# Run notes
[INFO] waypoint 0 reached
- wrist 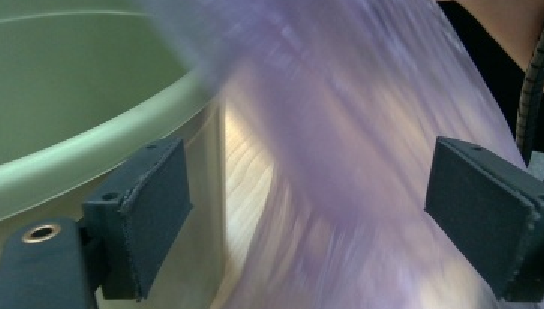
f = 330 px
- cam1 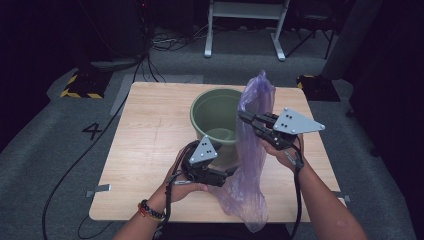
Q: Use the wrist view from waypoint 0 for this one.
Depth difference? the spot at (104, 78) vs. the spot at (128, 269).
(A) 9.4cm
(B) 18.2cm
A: B
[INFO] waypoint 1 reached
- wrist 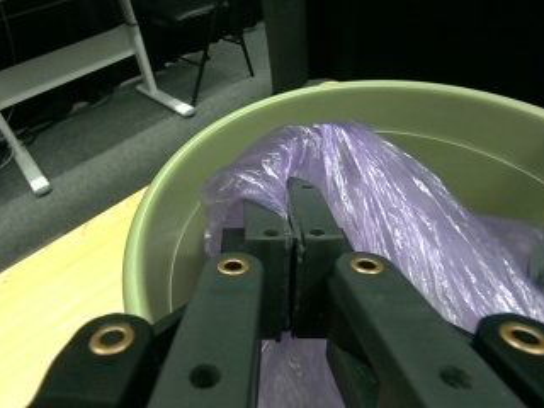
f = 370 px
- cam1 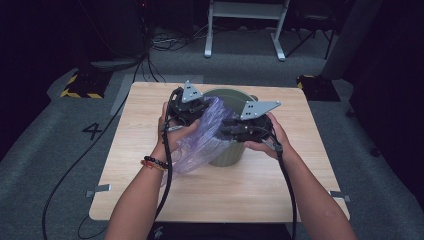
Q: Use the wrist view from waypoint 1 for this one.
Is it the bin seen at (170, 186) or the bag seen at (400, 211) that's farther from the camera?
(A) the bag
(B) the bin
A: B
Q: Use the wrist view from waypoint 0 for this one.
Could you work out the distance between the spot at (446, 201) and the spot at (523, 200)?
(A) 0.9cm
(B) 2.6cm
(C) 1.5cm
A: B
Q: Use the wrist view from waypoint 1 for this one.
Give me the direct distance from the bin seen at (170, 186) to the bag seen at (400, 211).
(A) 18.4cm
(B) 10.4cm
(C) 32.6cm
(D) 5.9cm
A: B
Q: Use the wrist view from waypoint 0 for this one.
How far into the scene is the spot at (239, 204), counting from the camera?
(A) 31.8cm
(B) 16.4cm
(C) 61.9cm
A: A
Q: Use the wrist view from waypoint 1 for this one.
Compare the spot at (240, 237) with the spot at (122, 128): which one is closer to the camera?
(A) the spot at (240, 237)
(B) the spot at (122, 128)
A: A
